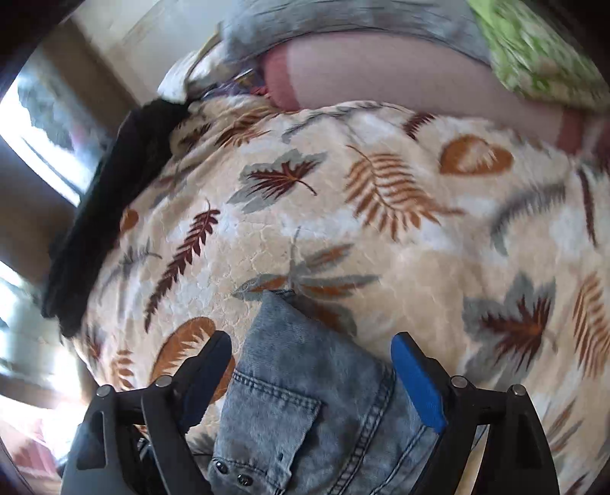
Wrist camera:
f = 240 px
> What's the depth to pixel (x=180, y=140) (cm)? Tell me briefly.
50.8 centimetres from the camera.
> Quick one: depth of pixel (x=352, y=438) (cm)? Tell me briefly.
Its depth is about 14.2 centimetres.
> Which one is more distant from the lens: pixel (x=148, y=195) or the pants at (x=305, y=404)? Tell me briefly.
Looks like pixel (x=148, y=195).
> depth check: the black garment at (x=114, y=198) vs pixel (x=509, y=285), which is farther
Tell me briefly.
That's the black garment at (x=114, y=198).
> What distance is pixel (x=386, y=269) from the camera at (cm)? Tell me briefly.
Approximately 24.0 centimetres.
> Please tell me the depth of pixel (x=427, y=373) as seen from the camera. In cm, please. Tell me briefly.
Close to 7.6 centimetres.
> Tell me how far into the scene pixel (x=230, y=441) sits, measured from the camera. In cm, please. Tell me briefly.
15.8 centimetres from the camera.
